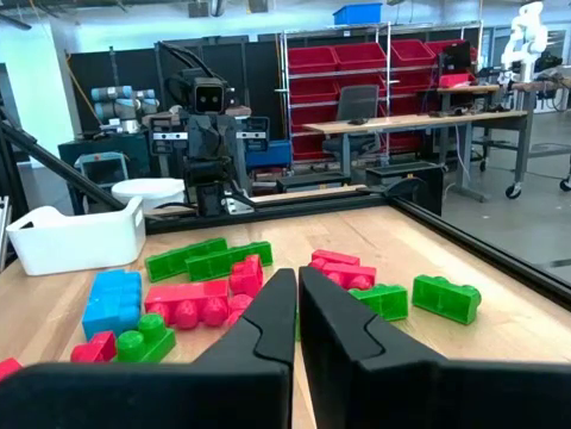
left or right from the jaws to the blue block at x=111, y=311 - left
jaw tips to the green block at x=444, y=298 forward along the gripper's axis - 0.254 m
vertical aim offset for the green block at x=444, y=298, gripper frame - 0.169 m down
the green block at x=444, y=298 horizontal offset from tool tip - 0.187 m to the right
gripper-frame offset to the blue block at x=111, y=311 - 0.172 m to the left / 0.191 m down / 0.262 m forward
